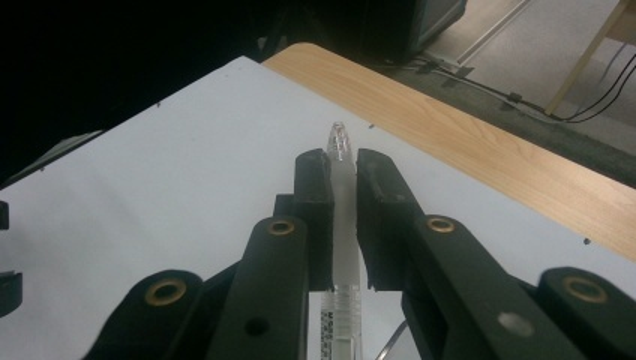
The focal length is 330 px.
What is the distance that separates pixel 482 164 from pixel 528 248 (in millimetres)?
103

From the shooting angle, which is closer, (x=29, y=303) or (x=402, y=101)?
(x=29, y=303)

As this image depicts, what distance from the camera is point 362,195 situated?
9.1 centimetres

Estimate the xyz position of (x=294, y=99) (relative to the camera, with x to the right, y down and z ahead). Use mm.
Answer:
(-25, -88, 360)

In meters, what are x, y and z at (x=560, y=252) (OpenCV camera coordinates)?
(0.181, 0.055, 0.242)

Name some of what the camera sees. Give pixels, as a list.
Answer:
- clear plastic pen [341, 150]

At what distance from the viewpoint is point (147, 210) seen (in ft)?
0.900

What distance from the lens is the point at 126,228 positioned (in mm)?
264

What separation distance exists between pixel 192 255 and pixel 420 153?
0.217 m

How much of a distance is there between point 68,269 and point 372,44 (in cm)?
137.2

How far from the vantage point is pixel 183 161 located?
30.9 cm

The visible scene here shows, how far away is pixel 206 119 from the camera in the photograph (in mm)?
345

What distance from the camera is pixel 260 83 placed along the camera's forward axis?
38.0 centimetres

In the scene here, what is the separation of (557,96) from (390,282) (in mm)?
1603

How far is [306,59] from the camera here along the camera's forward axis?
44.3cm

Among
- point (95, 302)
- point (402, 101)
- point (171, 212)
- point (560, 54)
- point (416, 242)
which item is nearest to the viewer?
point (416, 242)

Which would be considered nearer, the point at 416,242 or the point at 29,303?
the point at 416,242

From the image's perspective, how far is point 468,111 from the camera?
1.375 metres
